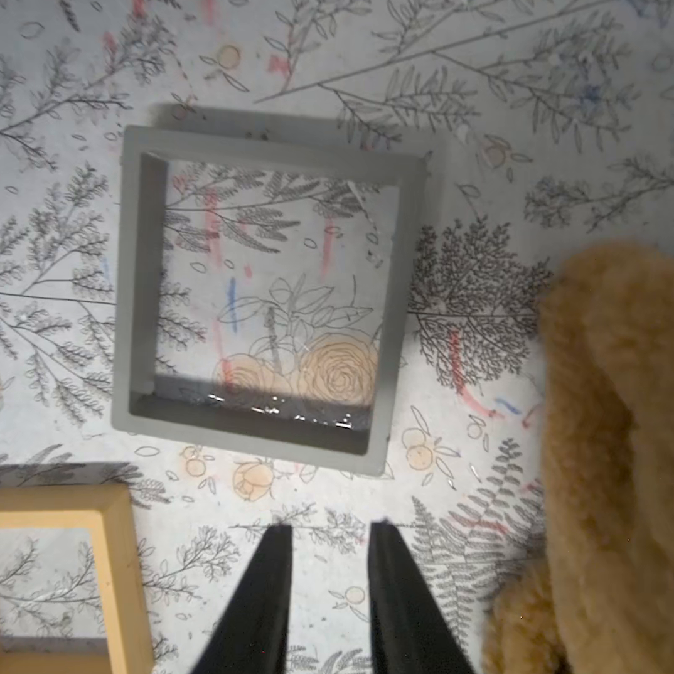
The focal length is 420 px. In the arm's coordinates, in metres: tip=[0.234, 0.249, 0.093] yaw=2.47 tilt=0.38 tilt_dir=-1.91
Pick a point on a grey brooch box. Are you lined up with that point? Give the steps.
Grey brooch box: pixel (245, 430)
Spot straight below the gripper: (358, 415)
Error right in the image ~ -0.044 m
Error up in the image ~ -0.003 m
Image right, in the arm's axes = (cos(yaw), sin(yaw)) = (cos(2.47), sin(2.47)) = (-0.783, 0.622)
Image up, in the arm's axes = (-sin(yaw), cos(yaw)) = (-0.622, -0.783)
Move = error right * image right + error up * image up = -0.044 * (-0.783, 0.622) + (-0.003) * (-0.622, -0.783) = (0.036, -0.025) m
Target = tip + move = (0.234, 0.249) + (0.036, -0.025) = (0.270, 0.224) m
Distance to move = sqrt(0.036**2 + (-0.025)**2) = 0.044 m
Lined up (within 0.02 m)? 0.044 >= 0.02, so no
